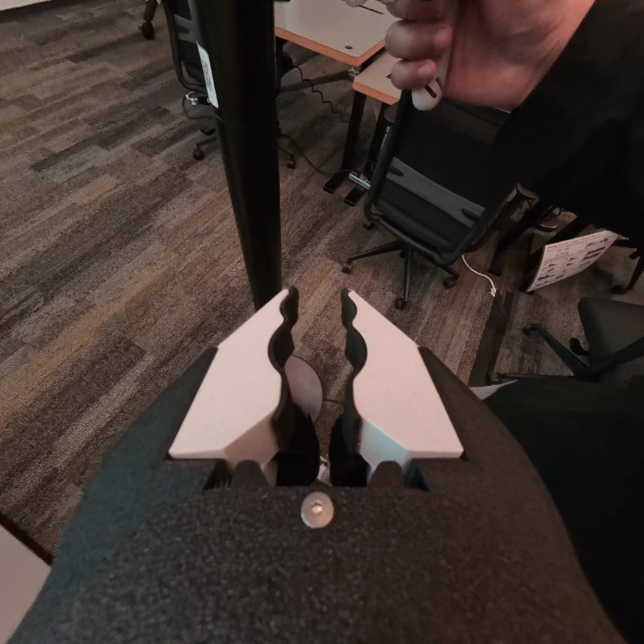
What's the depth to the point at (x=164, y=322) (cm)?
132.3 centimeters
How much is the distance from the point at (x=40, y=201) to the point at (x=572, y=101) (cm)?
233.4 centimeters
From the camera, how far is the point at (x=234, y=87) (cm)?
18.1 centimeters
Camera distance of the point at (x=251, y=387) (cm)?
8.0 centimeters
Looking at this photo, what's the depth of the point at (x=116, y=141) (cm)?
186.6 centimeters
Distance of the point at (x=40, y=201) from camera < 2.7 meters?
Yep
